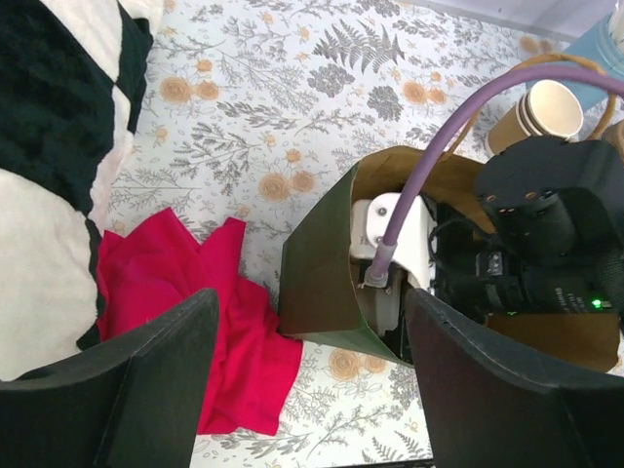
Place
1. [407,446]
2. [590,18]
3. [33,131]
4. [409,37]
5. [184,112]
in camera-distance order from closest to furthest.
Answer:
[33,131] → [407,446] → [184,112] → [409,37] → [590,18]

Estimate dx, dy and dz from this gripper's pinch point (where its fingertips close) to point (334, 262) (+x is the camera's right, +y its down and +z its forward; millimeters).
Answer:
(16, 0, 151)

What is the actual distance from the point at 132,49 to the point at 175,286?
26.2cm

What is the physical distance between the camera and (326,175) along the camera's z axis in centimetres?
57.3

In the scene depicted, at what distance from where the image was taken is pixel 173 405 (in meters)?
0.101

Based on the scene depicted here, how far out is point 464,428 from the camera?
0.299ft

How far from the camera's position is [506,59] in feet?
2.417

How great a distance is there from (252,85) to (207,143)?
11.2cm

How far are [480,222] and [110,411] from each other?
13.60 inches

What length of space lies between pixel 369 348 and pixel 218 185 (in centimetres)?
31.0

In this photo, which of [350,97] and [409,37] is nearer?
[350,97]

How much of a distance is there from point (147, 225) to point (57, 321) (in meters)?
0.186

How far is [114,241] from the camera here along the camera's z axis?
18.36 inches

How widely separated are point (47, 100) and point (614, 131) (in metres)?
0.776

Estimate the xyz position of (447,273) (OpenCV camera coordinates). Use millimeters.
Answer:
(100, 29, 306)

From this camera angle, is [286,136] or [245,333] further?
[286,136]

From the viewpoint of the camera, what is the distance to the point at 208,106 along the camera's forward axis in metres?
0.556

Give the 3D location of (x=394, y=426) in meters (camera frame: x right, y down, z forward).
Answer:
(0.100, 0.233, 0.500)

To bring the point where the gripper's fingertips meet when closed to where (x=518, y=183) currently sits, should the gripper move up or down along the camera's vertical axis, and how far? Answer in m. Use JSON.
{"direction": "up", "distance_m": 0.047}

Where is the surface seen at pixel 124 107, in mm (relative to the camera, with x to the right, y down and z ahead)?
(-192, -129, 433)

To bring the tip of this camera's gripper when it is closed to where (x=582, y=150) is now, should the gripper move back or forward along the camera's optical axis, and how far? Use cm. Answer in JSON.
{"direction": "forward", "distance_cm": 5.6}

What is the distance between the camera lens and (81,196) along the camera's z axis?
0.359 meters

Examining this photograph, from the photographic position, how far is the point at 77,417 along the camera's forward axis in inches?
2.44

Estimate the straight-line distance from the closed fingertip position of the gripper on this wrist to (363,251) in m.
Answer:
0.127

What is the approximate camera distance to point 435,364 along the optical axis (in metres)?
0.113

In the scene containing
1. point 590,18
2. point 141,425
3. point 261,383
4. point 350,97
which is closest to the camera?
point 141,425

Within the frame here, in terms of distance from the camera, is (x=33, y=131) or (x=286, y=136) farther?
(x=286, y=136)
